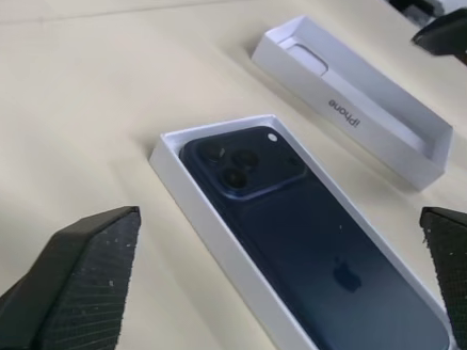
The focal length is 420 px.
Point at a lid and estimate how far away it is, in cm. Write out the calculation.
Position in the image: (371, 130)
Edge pixels: (269, 29), (445, 166)
Apparent size = sqrt((445 - 269)^2 + (166 - 29)^2) = 223 px
Real size: about 18.0 cm
Distance from the camera = focal length * real size / apparent size = 420 * 18.0 / 223 = 33.9 cm
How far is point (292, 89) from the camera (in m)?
0.330
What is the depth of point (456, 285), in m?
0.086
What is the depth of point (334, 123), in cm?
33.2
